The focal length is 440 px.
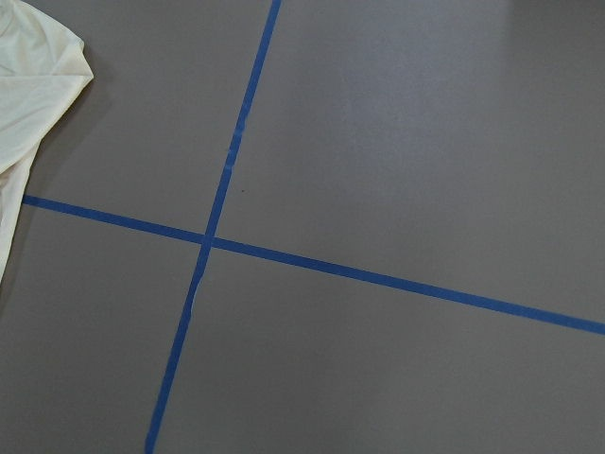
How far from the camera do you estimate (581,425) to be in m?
0.382

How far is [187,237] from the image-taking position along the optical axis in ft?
1.427

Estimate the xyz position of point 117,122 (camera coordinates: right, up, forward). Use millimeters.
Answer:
(-198, 110, 465)

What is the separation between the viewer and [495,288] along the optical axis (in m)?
0.409

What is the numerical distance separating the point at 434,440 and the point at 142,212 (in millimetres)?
350

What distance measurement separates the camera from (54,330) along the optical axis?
0.423 m

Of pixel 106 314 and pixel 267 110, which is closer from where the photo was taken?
pixel 106 314

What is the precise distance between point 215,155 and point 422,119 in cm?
21.6

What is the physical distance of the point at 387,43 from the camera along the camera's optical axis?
467 millimetres

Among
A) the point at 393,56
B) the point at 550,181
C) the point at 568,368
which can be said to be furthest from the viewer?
the point at 393,56

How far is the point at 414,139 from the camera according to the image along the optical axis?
17.46 inches

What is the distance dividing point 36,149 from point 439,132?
0.416m

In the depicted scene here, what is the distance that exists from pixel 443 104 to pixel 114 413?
0.439 metres

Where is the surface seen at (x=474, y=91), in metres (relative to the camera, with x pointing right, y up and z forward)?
(0.176, 0.138, 0.450)

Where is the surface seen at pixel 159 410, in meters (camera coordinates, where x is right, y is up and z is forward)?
(-0.133, -0.170, 0.403)

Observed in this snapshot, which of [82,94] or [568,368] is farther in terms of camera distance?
[82,94]

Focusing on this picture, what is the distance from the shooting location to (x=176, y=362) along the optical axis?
1.348ft

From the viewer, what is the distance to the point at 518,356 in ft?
1.300

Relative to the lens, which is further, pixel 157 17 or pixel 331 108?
pixel 157 17

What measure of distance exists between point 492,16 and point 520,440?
421 millimetres

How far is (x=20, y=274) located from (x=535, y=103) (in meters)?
0.548

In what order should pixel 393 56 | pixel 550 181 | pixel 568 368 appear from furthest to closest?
pixel 393 56 → pixel 550 181 → pixel 568 368

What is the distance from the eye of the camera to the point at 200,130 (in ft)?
1.502
